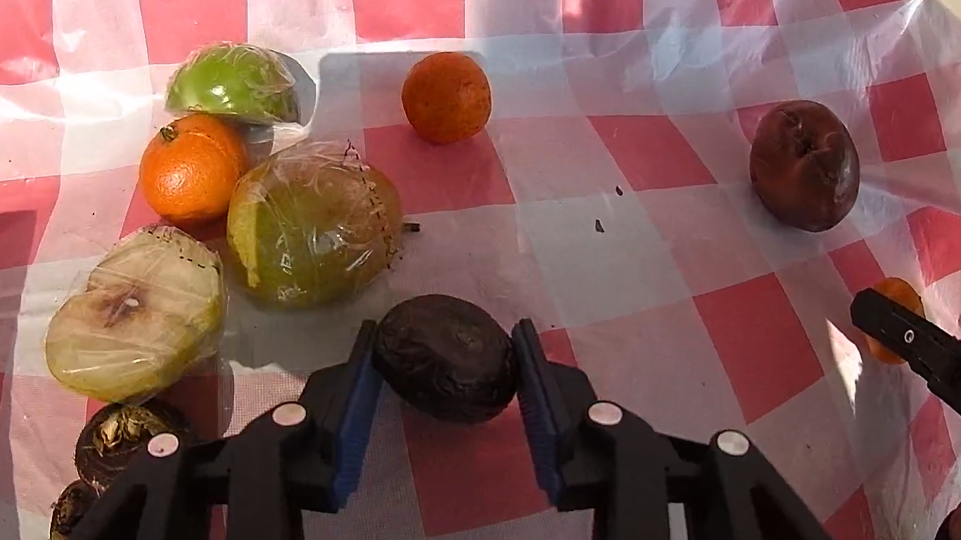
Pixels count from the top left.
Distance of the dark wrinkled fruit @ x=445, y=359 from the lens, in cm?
10
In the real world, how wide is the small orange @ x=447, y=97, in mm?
37
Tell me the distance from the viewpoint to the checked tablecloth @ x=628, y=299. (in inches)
6
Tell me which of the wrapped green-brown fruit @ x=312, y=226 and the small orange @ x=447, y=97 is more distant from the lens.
small orange
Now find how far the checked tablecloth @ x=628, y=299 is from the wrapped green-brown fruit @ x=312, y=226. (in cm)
11
